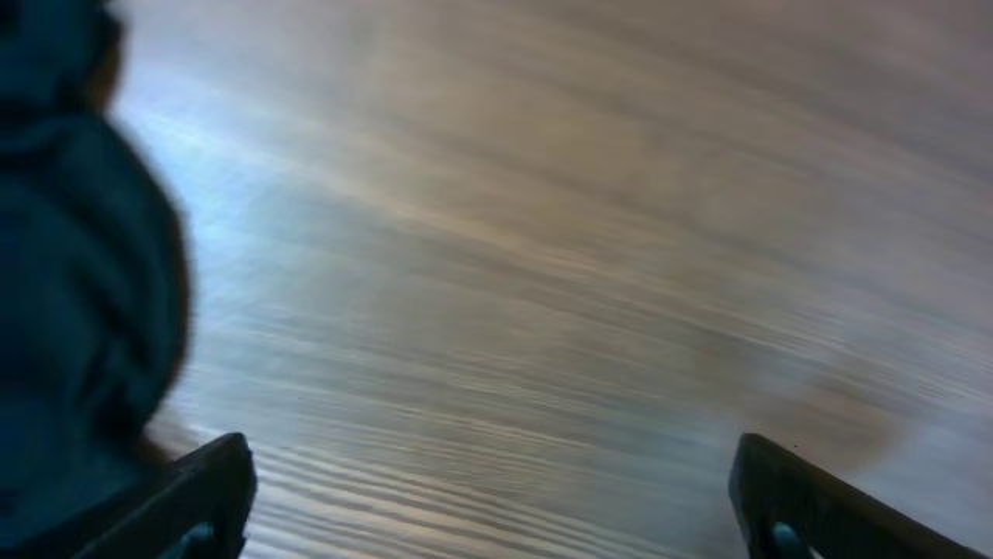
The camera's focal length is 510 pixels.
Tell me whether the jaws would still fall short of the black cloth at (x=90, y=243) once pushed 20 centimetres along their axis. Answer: Nope
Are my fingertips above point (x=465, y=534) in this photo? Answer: Yep.
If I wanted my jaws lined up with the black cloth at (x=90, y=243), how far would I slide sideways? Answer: About 7.0 inches left.
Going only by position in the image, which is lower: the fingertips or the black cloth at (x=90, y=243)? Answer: The fingertips are lower in the image.
